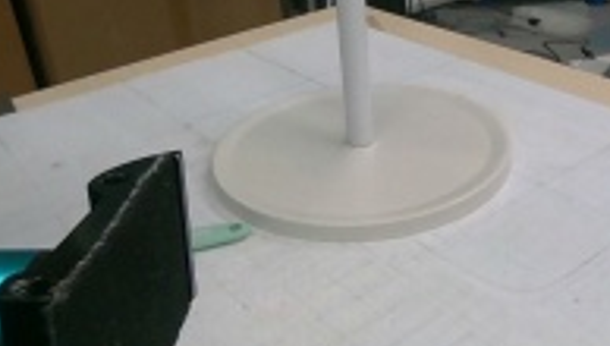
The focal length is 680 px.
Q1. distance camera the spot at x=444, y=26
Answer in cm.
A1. 273.9 centimeters.

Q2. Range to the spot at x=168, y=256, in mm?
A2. 96 millimeters.

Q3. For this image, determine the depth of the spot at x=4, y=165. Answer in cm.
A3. 53.9 centimeters.

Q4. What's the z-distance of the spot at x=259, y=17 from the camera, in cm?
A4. 216.4 centimeters.

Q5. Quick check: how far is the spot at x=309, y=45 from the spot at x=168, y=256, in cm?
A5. 63.4 centimeters.

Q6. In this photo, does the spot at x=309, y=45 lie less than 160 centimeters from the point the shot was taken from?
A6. Yes.

